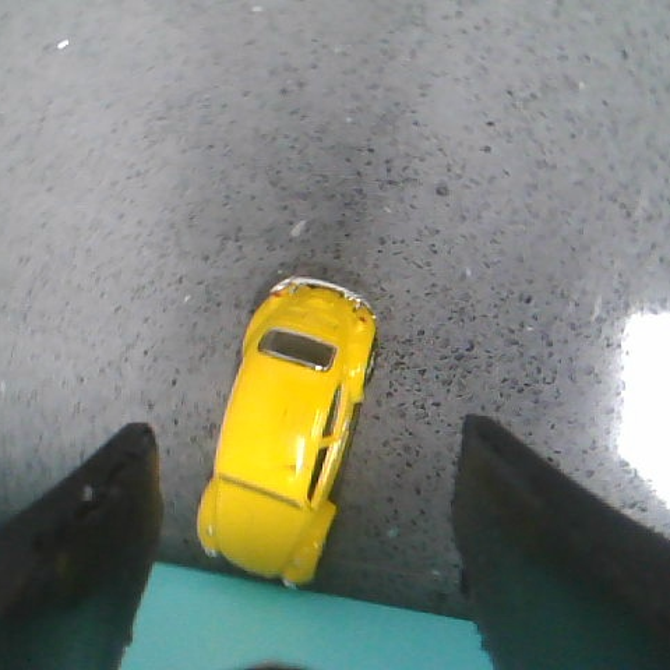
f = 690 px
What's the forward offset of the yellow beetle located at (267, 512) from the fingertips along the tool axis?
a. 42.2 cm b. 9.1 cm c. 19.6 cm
b
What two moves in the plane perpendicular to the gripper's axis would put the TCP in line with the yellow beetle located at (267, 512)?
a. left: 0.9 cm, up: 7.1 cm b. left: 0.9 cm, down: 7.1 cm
b
